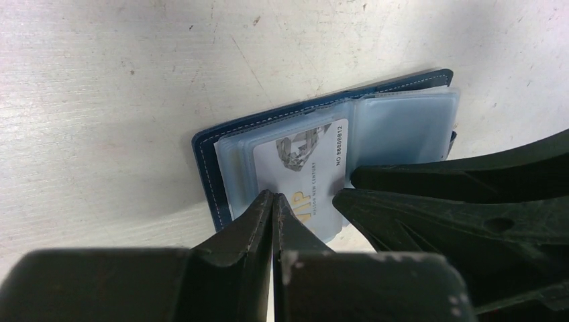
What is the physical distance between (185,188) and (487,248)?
13.8 cm

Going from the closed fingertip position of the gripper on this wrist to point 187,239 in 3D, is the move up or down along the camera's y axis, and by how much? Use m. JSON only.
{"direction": "down", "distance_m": 0.025}

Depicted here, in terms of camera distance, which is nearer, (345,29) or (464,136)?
(345,29)

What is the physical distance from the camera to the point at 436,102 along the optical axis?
16.0 cm

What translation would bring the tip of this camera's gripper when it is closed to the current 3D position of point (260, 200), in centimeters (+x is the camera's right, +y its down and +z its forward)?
(-0.4, -0.2, -2.4)

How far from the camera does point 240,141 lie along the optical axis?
13.4cm

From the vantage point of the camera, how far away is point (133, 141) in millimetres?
121

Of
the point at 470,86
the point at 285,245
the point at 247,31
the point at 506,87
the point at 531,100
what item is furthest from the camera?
the point at 531,100

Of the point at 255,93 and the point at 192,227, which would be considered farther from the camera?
the point at 192,227

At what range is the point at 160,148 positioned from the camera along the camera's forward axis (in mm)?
128

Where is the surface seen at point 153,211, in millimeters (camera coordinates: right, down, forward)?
(-64, 23, 143)

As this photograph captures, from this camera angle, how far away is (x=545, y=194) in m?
0.13

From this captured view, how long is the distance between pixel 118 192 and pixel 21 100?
1.94 inches

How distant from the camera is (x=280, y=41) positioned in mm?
127

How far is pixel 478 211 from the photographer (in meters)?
0.12

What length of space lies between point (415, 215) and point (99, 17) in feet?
0.48

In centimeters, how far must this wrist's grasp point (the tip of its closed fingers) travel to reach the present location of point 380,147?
7.5

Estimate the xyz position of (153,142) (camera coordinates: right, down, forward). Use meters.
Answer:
(-0.056, -0.010, 0.125)

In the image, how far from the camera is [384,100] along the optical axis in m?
0.16

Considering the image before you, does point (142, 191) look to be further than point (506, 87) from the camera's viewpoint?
No

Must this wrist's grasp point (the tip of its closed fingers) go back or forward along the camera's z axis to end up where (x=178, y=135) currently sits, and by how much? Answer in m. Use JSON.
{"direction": "back", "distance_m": 0.021}

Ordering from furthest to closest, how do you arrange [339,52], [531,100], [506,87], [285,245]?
[531,100] → [506,87] → [339,52] → [285,245]

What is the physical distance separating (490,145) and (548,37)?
0.09 m

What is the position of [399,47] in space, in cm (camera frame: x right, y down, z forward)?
(6.4, -6.4, 15.8)

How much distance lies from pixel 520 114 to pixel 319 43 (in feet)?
0.76

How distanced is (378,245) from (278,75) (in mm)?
105

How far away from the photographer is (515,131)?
0.892 feet
